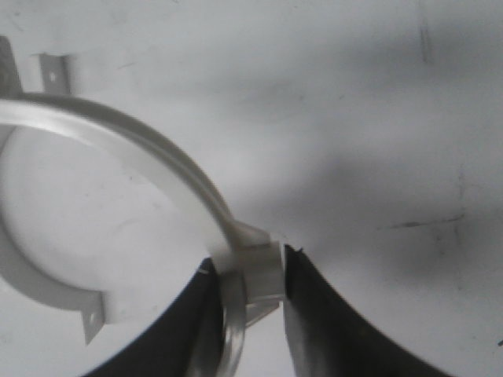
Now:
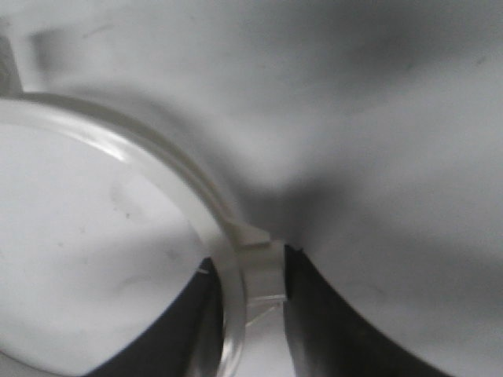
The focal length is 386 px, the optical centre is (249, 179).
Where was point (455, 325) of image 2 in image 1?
[333, 265]
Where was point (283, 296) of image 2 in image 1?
moved
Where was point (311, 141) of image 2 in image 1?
[242, 139]
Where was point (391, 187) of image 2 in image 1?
[290, 170]
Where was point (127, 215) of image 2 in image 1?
[127, 180]
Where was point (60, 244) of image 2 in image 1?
[83, 197]
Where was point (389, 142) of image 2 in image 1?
[289, 142]
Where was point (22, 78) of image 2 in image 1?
[70, 90]
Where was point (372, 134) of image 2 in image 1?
[279, 136]
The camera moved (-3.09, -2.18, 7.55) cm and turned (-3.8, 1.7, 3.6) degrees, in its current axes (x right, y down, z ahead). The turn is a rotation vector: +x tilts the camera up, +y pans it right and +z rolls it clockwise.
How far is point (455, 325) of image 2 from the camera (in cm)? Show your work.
Match in image 1: (333, 265)
Lens distortion: small
With the camera's turn undone = (333, 265) rotated by (3.8, -1.7, -3.6) degrees = (324, 233)
Parallax in x = 324 − 455 = -131 px
Pixels from centre = 324 − 249 = 75 px
Depth = (focal length × move right − pixels from centre × move ahead) / parallax = (386 × (-3.09) − 75 × 7.55) / (-131) = (-1192.74 − 566.25) / (-131) = -1758.99 / (-131) = 13.4 cm
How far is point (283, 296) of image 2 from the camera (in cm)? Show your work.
Match in image 1: it moved, so can't triangulate
Depth by eye ≈ 11.1 cm
